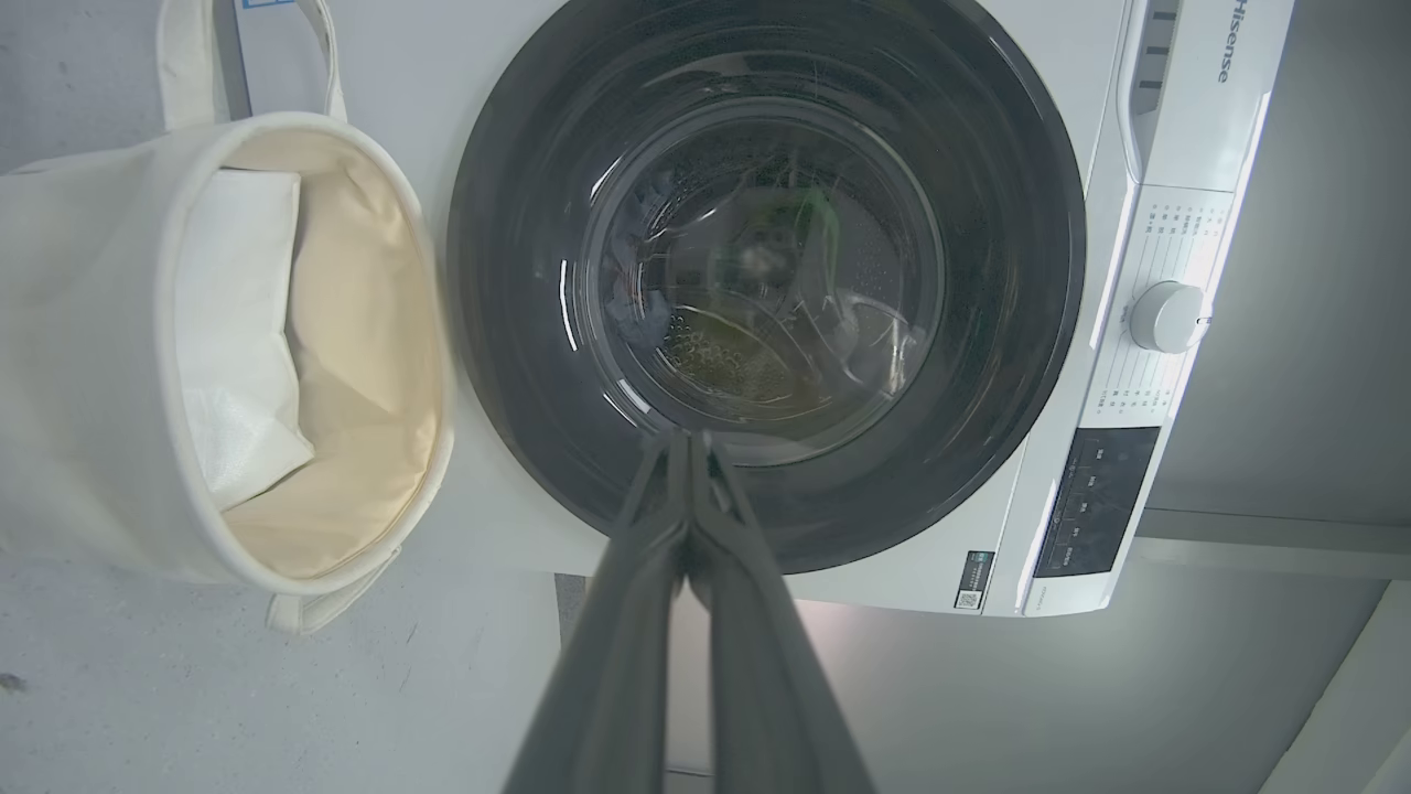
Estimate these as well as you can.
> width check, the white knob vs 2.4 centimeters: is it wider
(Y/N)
Y
